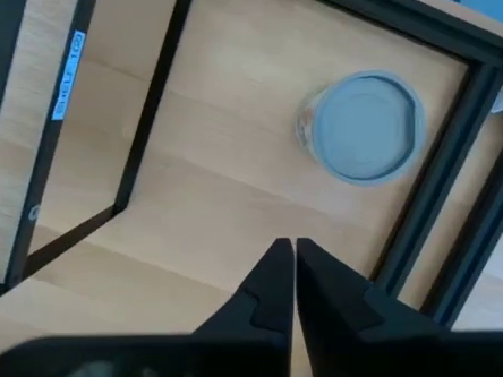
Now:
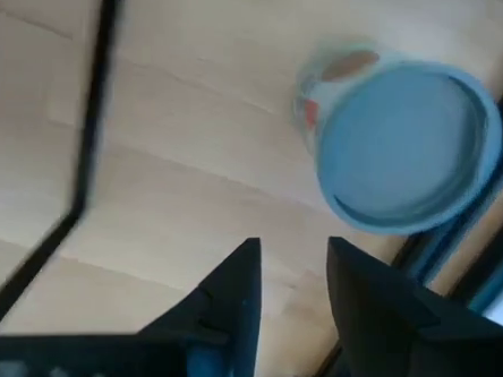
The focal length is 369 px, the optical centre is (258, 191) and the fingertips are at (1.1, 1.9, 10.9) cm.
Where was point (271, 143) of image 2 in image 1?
[280, 155]
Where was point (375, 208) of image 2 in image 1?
[360, 172]
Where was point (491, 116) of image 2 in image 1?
[417, 106]
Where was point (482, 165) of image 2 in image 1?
[417, 140]
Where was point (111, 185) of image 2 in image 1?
[152, 184]
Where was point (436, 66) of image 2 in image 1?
[380, 73]
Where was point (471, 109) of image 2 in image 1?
[406, 104]
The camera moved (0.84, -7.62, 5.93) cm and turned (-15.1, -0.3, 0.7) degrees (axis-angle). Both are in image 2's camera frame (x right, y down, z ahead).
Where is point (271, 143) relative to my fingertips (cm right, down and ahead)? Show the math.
Match in image 1: (280, 155)
Lens distortion: small
Without the rotation = (280, 155) rotated by (15.1, 0.3, -0.7) degrees = (282, 51)
Disparity in y = 51 - 143 = -92 px
Pixels from centre = 51 - 191 = -140 px
Depth = (focal length · move down - pixels from centre · move ahead) / disparity = (369 · (-7.62) - (-140) · 5.93) / (-92) = (-2811.78 - (-830.2)) / (-92) = -1981.58 / (-92) = 21.5 cm
Right of the camera = (x - centre x) · depth / focal length = (271 - 258) · 21.5 / 369 = 0.8 cm
Down from the camera = (y - centre y) · depth / focal length = (143 - 191) · 21.5 / 369 = -2.8 cm
Offset = (right, down, depth) - fingertips = (0.8, -2.8, 21.5) - (1.1, 1.9, 10.9) = (-0.3, -4.7, 10.6) cm
Between the fingers? no
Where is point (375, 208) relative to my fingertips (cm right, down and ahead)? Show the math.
Match in image 1: (360, 172)
Lens distortion: small
Without the rotation = (360, 172) rotated by (15.1, 0.3, -0.7) degrees = (366, 69)
Disparity in y = 69 - 208 = -139 px
Pixels from centre = 69 - 191 = -122 px
Depth = (focal length · move down - pixels from centre · move ahead) / disparity = (369 · (-7.62) - (-122) · 5.93) / (-139) = (-2811.78 - (-723.46)) / (-139) = -2088.32 / (-139) = 15.0 cm
Right of the camera = (x - centre x) · depth / focal length = (375 - 258) · 15.0 / 369 = 4.8 cm
Down from the camera = (y - centre y) · depth / focal length = (208 - 191) · 15.0 / 369 = 0.7 cm
Offset = (right, down, depth) - fingertips = (4.8, 0.7, 15.0) - (1.1, 1.9, 10.9) = (3.7, -1.2, 4.1) cm
Between the fingers? no
